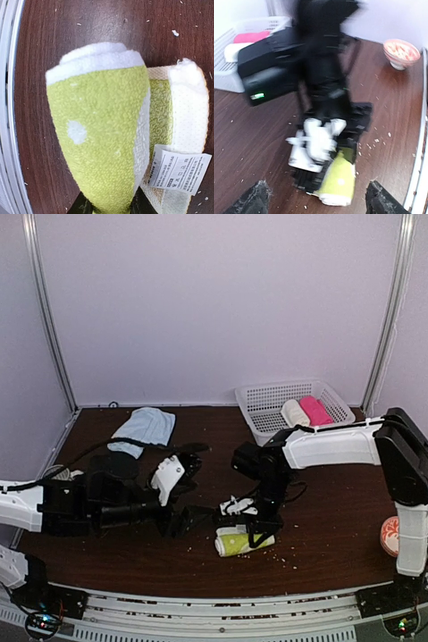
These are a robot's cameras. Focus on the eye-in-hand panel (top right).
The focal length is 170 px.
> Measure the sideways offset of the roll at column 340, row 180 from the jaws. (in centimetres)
3.7 centimetres to the right
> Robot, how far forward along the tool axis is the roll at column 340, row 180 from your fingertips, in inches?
4.0 inches
